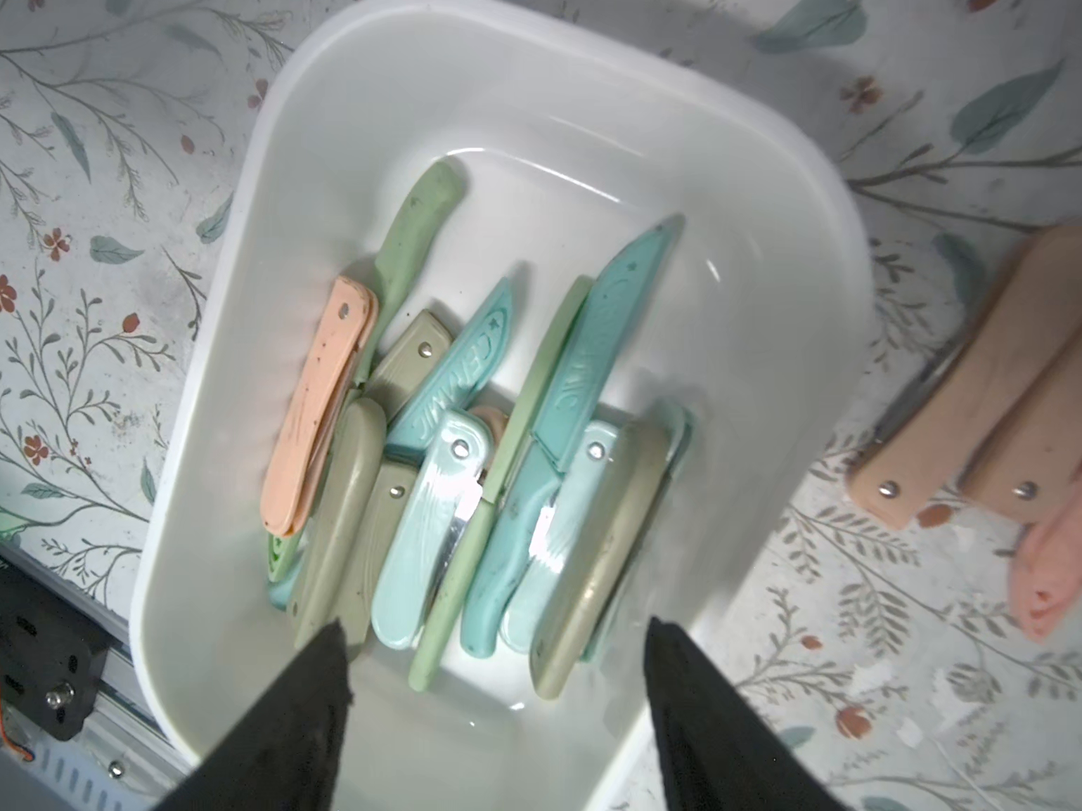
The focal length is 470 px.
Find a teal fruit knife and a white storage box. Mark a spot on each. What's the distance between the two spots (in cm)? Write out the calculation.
Teal fruit knife: at (618, 296), depth ≈ 16.6 cm
White storage box: at (496, 88), depth ≈ 15.5 cm
Gap across the image ≈ 7.5 cm
Depth gap = 16.6 - 15.5 = 1.1 cm
Total distance = √(gap across the image² + depth gap²) = √(7.5² + 1.1²) = 7.6 cm
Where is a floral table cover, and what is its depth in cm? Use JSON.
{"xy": [60, 95], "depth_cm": 22.0}
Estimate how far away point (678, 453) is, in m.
0.161
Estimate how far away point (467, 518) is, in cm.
18.4
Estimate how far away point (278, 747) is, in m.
0.066
